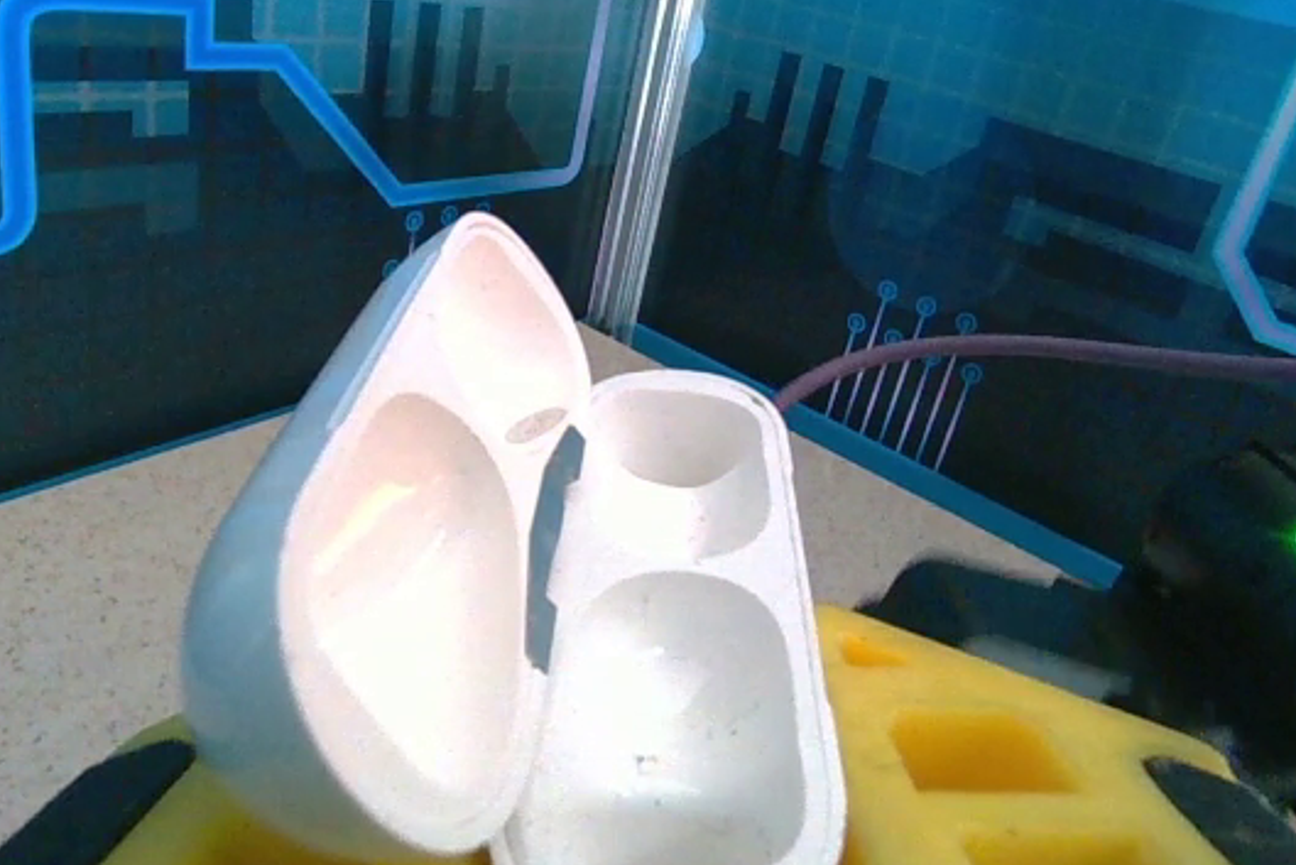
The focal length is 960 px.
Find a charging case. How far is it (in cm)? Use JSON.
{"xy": [501, 616], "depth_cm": 6.2}
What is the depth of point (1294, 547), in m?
0.23
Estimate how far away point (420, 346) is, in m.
0.07
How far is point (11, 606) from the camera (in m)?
0.48
